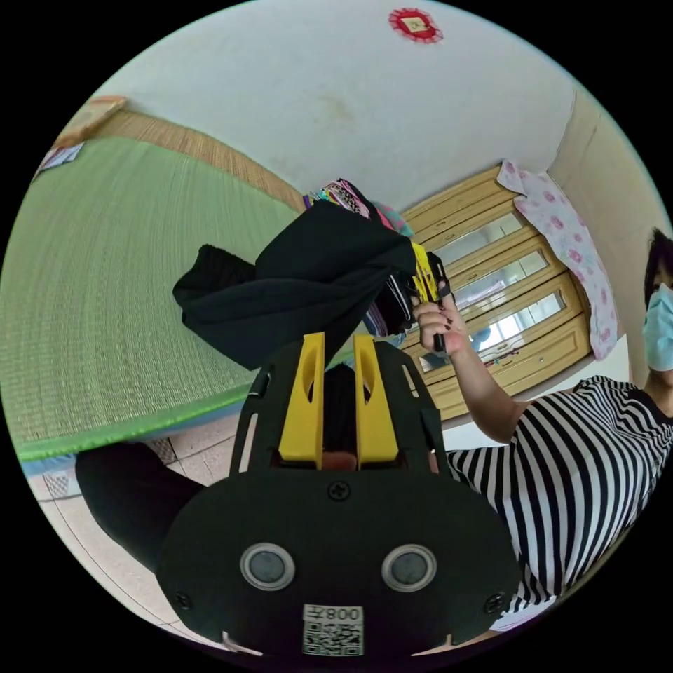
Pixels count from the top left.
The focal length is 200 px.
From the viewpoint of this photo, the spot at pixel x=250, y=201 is 63.3 centimeters away.
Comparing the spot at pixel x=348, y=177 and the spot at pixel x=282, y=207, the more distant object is the spot at pixel x=348, y=177.
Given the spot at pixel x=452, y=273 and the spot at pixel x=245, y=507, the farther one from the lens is the spot at pixel x=452, y=273.
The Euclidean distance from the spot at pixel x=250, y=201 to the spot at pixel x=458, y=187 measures 220.3 centimeters.
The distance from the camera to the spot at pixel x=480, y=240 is 158.3 centimeters.
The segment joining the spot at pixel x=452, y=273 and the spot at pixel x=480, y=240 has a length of 51.6 centimeters.
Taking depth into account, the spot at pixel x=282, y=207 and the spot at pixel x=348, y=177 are 75.9 centimeters apart.
